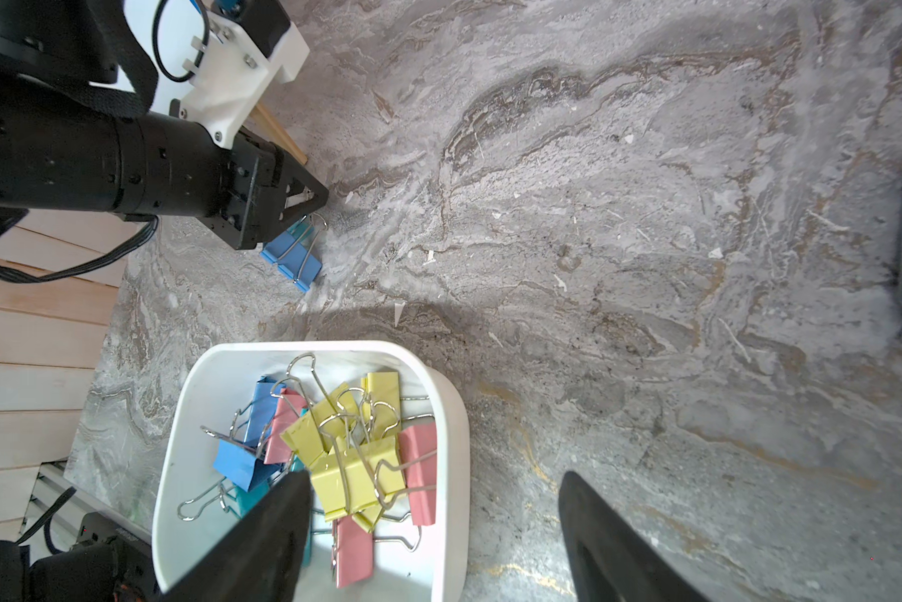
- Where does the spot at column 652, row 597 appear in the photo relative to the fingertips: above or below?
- below
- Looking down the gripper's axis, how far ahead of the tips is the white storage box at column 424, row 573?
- 56 millimetres
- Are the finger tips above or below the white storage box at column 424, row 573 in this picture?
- above
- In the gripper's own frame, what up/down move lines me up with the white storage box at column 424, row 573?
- down: 156 millimetres
